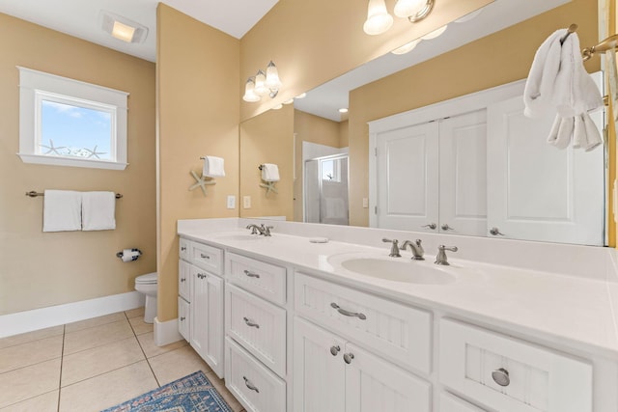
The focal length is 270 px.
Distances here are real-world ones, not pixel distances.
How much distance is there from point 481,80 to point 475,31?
0.21m

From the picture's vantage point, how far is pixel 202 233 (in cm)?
201

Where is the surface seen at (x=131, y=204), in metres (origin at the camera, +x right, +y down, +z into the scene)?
(-1.76, -0.02, 2.69)

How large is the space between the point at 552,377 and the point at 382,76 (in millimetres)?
1343

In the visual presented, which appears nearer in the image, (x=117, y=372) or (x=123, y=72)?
(x=117, y=372)

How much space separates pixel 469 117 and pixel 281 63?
1.44 m

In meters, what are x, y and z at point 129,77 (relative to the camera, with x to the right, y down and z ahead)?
(-1.78, -1.27, 2.69)

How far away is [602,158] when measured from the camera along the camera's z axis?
2.68 feet

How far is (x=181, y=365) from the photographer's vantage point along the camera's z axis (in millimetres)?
1754

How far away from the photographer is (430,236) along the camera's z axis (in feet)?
3.87

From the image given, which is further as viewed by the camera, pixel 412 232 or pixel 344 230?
pixel 344 230

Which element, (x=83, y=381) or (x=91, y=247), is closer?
(x=83, y=381)

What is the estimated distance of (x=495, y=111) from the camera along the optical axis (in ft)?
3.34

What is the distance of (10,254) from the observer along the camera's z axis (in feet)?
7.01

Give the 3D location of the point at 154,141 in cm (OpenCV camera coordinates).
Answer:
(-161, -68, 283)

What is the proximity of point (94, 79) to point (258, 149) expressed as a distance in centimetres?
171

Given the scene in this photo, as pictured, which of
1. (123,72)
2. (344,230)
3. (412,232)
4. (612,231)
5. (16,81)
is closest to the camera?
(612,231)

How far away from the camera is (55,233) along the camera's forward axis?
7.60ft

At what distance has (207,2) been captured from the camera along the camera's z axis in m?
2.00

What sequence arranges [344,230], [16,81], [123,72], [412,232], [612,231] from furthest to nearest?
[123,72] > [16,81] > [344,230] > [412,232] > [612,231]

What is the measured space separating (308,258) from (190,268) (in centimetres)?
112

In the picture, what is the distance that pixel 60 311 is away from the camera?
2326 millimetres

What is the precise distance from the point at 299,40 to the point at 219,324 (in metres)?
1.88
